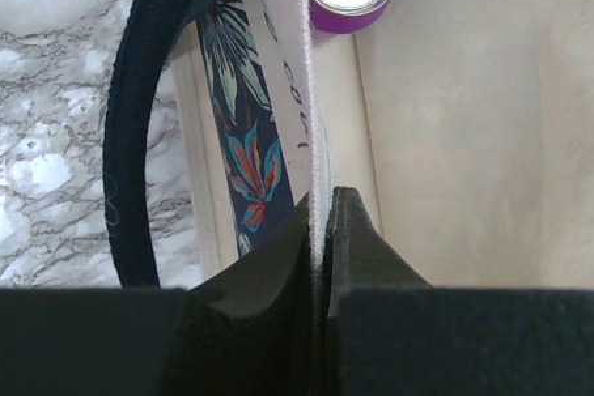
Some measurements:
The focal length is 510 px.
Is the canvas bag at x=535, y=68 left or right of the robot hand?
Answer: Easy: right.
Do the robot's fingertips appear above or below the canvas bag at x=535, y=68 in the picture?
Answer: The robot's fingertips appear below the canvas bag at x=535, y=68 in the picture.
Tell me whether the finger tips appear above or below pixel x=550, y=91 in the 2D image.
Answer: The finger tips appear below pixel x=550, y=91 in the 2D image.
